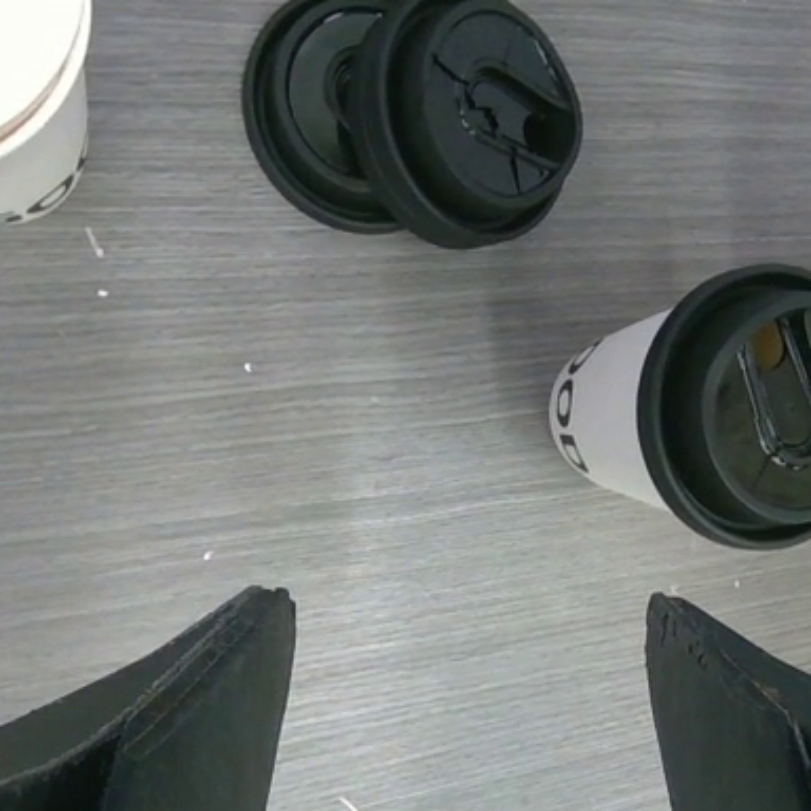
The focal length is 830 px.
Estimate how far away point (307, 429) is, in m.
0.323
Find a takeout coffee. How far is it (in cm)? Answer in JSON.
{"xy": [733, 412], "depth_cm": 24.3}
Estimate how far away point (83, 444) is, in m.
0.298
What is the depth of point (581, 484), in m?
0.363
